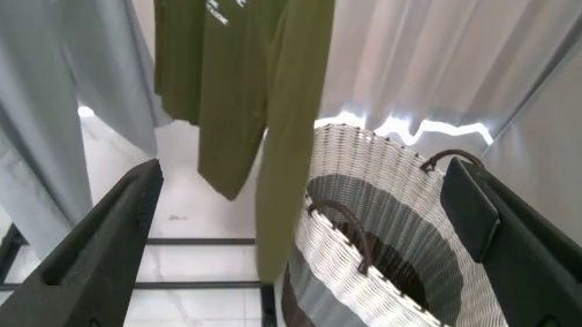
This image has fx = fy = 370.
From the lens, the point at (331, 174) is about 0.962 metres away.
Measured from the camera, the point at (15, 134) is 0.527 metres away.
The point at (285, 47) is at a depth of 0.401 metres.
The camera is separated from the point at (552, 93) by 1.290 metres.
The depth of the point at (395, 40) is 1.413 metres.
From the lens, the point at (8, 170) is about 0.511 metres away.
